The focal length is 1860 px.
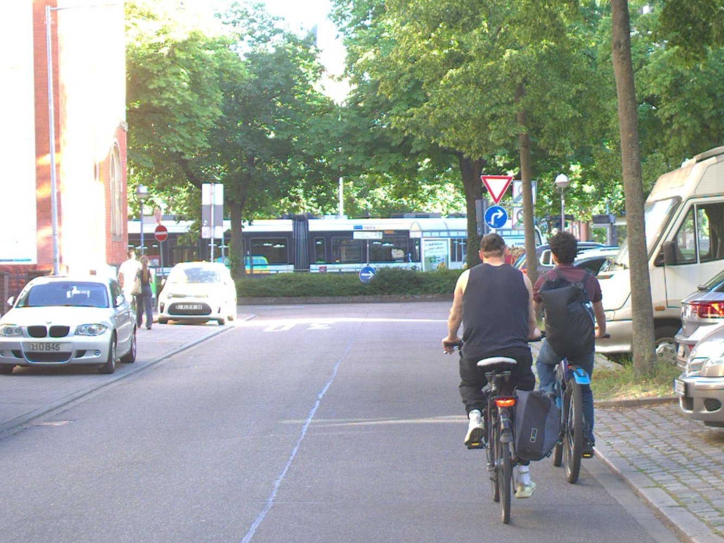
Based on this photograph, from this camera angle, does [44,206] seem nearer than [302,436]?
No

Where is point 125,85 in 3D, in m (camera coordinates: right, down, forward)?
(-6.50, -5.10, 51.27)

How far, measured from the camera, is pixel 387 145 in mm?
63450

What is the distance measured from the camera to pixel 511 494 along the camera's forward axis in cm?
1124

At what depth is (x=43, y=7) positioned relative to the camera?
44150 mm

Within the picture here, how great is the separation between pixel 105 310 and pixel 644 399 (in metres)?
10.4

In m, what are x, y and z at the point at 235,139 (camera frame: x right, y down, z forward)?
(-4.37, -4.53, 64.19)

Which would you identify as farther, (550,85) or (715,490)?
(550,85)

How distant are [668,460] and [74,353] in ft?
44.5

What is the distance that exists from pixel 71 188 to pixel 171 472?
28242 mm

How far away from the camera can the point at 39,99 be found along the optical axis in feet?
145

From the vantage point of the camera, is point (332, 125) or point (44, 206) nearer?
point (44, 206)

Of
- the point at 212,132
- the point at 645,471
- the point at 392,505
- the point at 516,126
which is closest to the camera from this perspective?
the point at 392,505

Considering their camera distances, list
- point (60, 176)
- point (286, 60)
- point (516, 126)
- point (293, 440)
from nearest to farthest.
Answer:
1. point (293, 440)
2. point (516, 126)
3. point (60, 176)
4. point (286, 60)

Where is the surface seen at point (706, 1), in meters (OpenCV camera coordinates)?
(3.74, -2.91, 20.02)

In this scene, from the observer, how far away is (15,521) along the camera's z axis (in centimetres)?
1164

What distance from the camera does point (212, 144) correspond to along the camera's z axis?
5823cm

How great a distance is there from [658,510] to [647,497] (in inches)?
27.9

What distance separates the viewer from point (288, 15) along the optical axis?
226 ft

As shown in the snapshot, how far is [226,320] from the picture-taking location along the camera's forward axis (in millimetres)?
44391

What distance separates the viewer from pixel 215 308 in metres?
44.0

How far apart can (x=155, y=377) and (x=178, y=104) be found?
31.3m

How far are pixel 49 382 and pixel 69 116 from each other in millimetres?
16968
